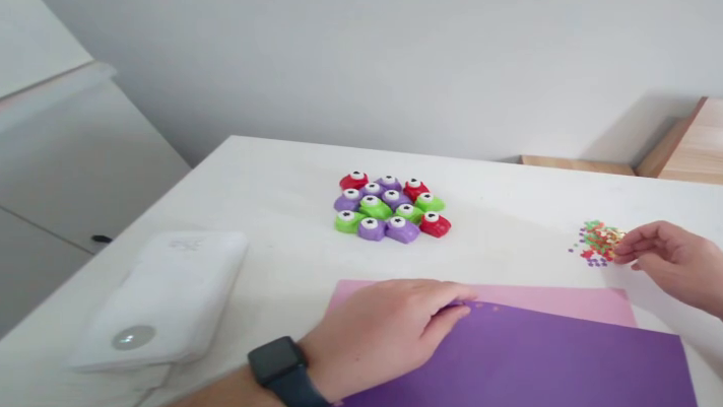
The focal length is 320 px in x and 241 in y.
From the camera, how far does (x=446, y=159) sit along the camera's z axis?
0.499 meters

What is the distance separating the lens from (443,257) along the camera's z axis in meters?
0.342

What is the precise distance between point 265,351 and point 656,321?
1.117ft

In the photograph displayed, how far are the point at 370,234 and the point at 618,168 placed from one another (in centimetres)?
95.3

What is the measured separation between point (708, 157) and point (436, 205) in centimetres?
94.0

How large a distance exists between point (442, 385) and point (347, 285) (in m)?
0.148

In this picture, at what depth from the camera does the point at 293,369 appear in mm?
202

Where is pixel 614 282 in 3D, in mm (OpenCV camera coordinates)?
(265, 112, 270)

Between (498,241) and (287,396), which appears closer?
(287,396)

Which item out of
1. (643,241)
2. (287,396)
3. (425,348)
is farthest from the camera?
(643,241)

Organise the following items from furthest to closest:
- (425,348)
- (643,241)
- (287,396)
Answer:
(643,241)
(425,348)
(287,396)

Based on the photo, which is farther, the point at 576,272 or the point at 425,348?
the point at 576,272

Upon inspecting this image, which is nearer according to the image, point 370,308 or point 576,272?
point 370,308

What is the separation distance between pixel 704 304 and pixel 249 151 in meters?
0.579

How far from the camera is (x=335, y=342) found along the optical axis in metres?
0.217

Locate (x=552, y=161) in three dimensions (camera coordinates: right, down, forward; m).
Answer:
(0.588, -0.201, 0.925)

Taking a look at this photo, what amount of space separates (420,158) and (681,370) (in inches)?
18.79

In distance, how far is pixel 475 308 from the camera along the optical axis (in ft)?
0.901

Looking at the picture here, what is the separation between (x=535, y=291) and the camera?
0.925 ft

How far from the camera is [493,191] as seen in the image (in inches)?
16.84

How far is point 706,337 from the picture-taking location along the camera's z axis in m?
0.195

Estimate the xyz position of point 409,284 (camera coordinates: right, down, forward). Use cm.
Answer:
(3.2, 7.9, 23.9)

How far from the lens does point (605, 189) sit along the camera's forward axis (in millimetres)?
407
